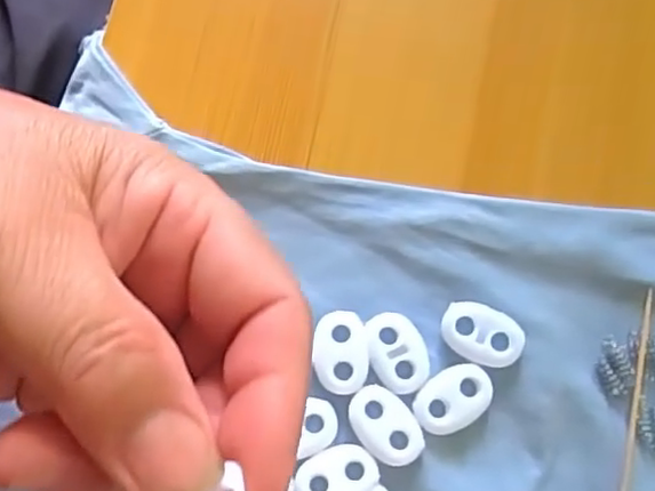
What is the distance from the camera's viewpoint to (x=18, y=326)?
0.400 feet

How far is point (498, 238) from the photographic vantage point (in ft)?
0.678

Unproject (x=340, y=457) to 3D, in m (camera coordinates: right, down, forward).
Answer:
(0.003, 0.056, 0.193)

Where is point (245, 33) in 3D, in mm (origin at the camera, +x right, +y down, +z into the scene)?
(-41, -105, 360)

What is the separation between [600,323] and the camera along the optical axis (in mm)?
204

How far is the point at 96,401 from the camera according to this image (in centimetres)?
12.3

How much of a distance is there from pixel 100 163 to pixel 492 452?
0.416 feet

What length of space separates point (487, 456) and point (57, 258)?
126mm

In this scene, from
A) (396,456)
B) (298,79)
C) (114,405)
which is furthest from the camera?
(298,79)

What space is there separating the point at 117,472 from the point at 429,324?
0.105 metres

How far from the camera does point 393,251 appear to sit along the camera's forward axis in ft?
0.685

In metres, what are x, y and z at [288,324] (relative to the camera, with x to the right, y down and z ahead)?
(-0.008, 0.016, 0.143)

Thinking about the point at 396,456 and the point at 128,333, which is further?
the point at 396,456

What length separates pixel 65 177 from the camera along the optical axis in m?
0.137

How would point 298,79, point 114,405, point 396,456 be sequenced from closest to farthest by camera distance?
1. point 114,405
2. point 396,456
3. point 298,79

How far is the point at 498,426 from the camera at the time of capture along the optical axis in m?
0.199

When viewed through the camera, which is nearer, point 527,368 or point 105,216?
point 105,216

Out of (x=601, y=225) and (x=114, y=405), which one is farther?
(x=601, y=225)

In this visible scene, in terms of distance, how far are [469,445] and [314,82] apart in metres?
0.224

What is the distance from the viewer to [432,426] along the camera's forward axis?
0.642 ft

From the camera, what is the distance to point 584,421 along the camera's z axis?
20.0 centimetres

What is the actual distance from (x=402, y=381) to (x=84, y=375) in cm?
9.9

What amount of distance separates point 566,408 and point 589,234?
4.9cm
